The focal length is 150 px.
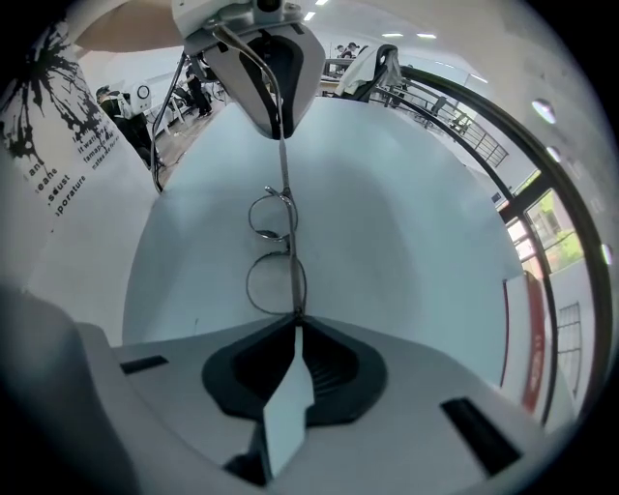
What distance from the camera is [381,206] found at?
187mm

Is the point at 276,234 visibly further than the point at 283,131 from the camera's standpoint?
Yes

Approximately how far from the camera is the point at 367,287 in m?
0.139

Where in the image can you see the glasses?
(289, 254)

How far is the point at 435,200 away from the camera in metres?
0.203

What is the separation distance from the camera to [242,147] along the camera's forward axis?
247 millimetres

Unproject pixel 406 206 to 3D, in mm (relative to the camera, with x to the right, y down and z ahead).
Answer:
(157, -60, 190)

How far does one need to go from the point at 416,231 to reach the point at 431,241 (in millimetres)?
28

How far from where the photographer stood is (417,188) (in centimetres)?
21.3

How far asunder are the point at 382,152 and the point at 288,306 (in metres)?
0.338

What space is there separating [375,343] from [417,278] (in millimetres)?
88

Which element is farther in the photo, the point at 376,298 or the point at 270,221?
the point at 270,221

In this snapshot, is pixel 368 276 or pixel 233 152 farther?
pixel 233 152

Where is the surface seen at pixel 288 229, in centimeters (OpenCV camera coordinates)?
(-1.6, -1.8, 16.5)

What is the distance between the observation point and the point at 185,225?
0.545 feet

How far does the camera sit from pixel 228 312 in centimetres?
12.4

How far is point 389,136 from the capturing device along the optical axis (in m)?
0.301

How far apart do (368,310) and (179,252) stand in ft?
0.736
